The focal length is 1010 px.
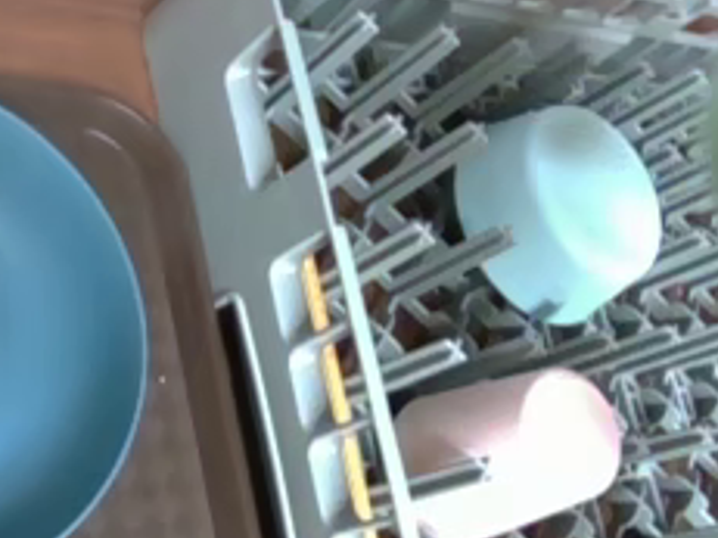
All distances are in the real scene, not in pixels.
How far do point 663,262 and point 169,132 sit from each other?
1.122ft

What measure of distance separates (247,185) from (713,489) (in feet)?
1.25

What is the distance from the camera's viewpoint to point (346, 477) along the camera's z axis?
41.2cm

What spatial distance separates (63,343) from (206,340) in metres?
0.08

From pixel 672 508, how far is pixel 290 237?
330mm

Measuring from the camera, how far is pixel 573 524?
556 millimetres

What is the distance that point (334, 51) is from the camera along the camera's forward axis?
20.89 inches

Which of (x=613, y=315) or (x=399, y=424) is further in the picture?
(x=613, y=315)

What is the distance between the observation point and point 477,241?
19.75 inches

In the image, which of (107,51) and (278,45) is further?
(107,51)

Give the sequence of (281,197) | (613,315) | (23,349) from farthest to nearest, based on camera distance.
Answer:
(613,315) → (281,197) → (23,349)

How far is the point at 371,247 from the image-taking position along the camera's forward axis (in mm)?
535

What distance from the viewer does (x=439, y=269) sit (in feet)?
1.70

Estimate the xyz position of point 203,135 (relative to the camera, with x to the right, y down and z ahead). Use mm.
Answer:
(-74, -63, 475)

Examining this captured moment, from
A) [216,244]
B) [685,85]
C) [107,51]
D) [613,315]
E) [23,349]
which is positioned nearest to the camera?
[23,349]

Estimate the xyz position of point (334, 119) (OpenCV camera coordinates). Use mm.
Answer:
(-16, -81, 563)

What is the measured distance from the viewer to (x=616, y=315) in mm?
643

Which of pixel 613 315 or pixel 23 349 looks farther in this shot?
pixel 613 315

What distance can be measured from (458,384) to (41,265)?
0.700 feet

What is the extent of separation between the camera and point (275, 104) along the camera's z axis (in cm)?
44.6

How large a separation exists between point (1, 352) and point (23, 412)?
0.03 metres

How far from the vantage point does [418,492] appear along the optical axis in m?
0.45

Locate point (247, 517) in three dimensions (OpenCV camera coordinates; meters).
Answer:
(-0.050, 0.110, 0.440)
